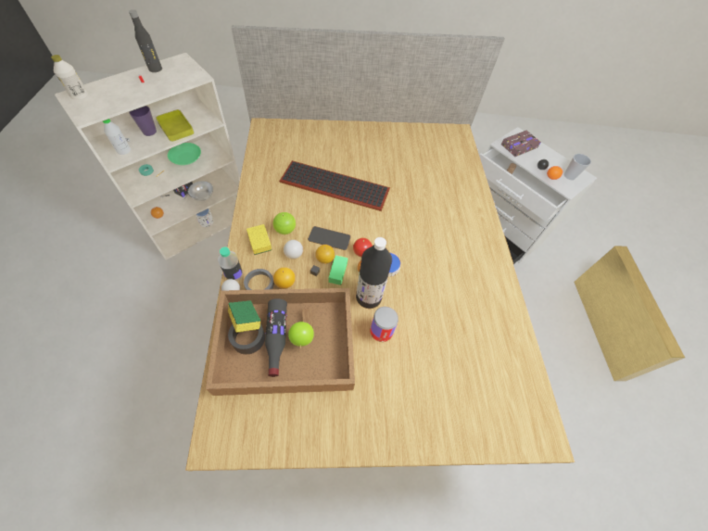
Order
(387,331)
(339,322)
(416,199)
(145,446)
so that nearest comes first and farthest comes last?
(387,331) → (339,322) → (416,199) → (145,446)

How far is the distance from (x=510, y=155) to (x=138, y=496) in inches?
95.72

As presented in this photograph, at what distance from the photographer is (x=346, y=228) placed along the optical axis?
1.383 metres

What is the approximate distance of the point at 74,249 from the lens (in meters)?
2.190

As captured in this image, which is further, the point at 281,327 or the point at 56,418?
the point at 56,418

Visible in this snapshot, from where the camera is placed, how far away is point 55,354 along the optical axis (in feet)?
6.051

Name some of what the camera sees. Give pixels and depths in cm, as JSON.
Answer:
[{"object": "keyboard", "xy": [335, 185], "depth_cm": 147.7}, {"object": "bottle", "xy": [230, 264], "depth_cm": 114.5}, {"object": "can", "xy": [384, 323], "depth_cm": 106.0}]

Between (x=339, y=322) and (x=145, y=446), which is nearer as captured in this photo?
(x=339, y=322)

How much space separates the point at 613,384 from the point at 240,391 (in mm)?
1958

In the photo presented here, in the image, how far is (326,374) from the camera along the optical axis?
1076 mm

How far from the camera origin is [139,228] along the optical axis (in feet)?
7.565

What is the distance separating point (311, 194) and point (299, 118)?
0.479 m

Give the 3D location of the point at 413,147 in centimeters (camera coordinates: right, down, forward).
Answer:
(26.9, -53.0, 165.8)

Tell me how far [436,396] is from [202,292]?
5.018ft

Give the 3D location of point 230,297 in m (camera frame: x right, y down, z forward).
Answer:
(-0.388, 0.102, 1.139)

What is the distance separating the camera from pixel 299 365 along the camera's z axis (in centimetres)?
108.5

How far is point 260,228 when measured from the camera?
131.3cm

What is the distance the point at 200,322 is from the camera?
6.523 ft
